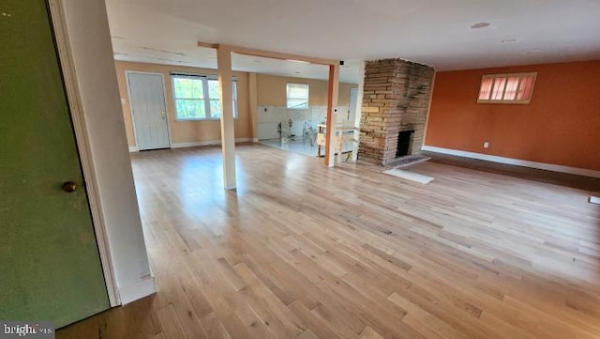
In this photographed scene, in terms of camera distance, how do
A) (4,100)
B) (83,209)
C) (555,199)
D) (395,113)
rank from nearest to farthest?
(4,100) → (83,209) → (555,199) → (395,113)

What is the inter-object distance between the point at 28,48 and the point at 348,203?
134 inches

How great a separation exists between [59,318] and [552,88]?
863 centimetres

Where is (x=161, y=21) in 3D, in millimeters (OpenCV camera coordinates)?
(-1604, -1718, 2805)

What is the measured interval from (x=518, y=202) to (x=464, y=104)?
4.00m

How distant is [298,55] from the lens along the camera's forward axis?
4.64 meters

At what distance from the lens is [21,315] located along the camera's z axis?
1.40 metres

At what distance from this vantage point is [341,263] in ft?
7.45

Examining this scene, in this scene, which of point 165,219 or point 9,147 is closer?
point 9,147

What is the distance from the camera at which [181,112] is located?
730cm

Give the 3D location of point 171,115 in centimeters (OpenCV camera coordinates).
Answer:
(-379, -157, 710)

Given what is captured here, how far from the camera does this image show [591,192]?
4336mm

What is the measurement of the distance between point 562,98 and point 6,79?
8.44m

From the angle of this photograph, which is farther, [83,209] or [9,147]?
[83,209]

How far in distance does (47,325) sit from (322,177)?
3.98 m

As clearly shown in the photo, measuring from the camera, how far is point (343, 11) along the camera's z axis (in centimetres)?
237

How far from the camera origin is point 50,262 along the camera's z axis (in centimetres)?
145

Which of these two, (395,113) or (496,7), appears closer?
(496,7)

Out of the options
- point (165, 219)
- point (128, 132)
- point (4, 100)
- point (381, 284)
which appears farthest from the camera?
point (128, 132)

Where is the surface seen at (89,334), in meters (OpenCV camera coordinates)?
(-1.32, 1.04, 1.52)

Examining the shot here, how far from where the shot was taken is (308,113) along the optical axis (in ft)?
33.5

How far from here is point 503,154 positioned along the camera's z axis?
632 cm

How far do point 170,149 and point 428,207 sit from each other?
684 centimetres
